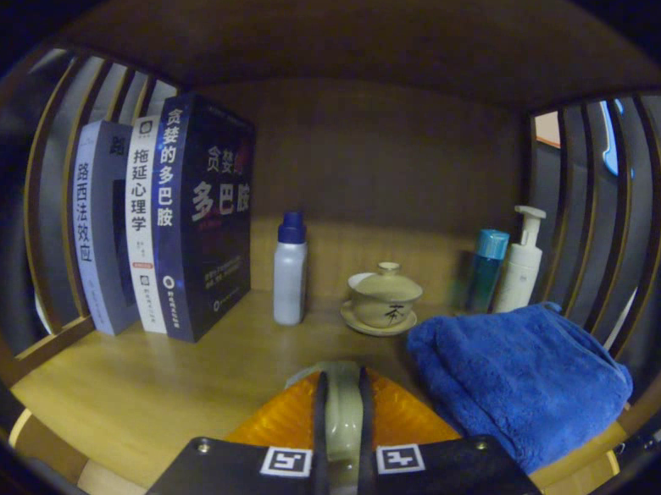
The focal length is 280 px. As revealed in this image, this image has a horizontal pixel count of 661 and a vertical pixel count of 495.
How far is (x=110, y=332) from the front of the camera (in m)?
0.211

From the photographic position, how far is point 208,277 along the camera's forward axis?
26.7cm

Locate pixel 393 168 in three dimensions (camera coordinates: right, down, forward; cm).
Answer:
(8.2, -12.1, 34.7)

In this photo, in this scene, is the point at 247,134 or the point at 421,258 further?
the point at 421,258

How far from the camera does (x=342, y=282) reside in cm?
37.9

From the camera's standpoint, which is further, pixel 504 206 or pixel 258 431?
pixel 504 206

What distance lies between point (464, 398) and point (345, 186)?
305 millimetres

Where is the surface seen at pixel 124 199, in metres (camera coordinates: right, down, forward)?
(-0.207, -0.061, 0.219)

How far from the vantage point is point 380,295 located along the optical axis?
258mm

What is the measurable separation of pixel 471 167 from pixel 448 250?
14.2 centimetres

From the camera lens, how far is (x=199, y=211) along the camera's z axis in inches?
9.36

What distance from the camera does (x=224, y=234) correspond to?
0.293 meters

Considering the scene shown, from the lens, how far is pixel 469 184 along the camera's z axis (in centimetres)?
34.5

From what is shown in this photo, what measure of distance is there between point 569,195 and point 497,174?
12.2cm

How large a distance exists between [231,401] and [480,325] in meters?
0.206

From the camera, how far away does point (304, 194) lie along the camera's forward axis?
1.174 feet

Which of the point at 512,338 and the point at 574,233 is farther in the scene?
the point at 574,233
